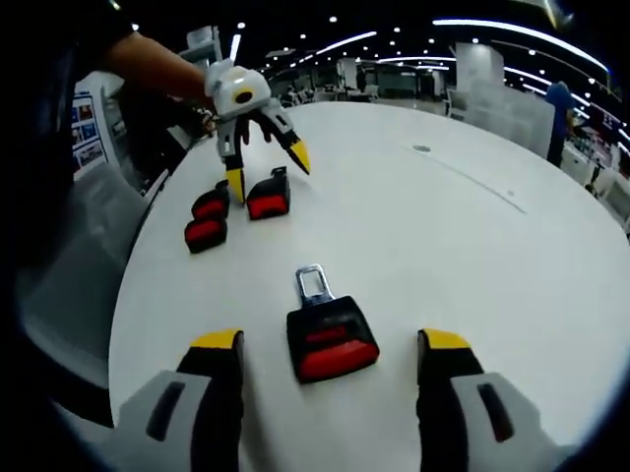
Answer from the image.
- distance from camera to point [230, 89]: 18.3 cm.
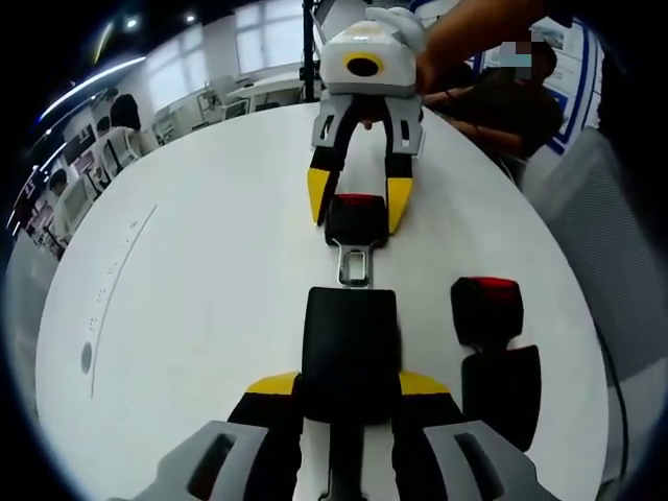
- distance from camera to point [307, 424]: 10.4 cm.
